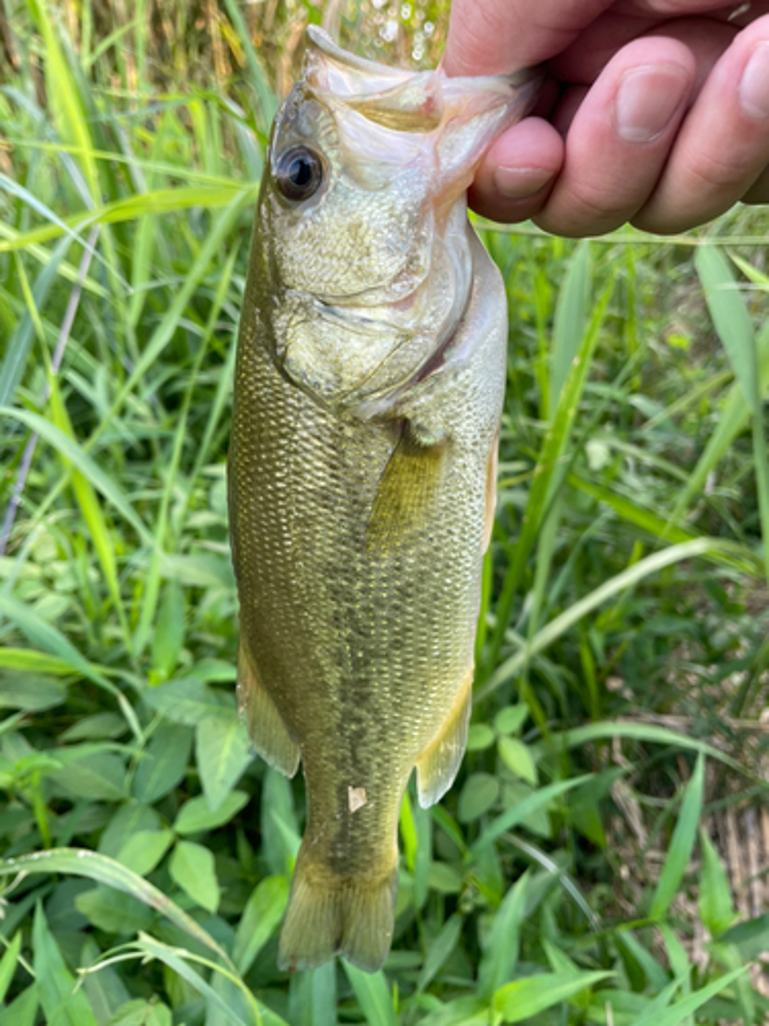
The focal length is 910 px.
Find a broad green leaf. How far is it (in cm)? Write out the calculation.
Position in the image: (679, 844)
Edge pixels: (659, 918), (702, 756)
Size in the image = √((702 − 659)² + (918 − 756)²) = 168 px
Physical size ≈ 5.5 cm
Distance from the camera = focal length × physical size / size in the image = 910 × 5.5 / 168 = 29.8 cm
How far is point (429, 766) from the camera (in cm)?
28.6
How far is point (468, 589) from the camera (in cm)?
26.8
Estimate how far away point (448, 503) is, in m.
0.261
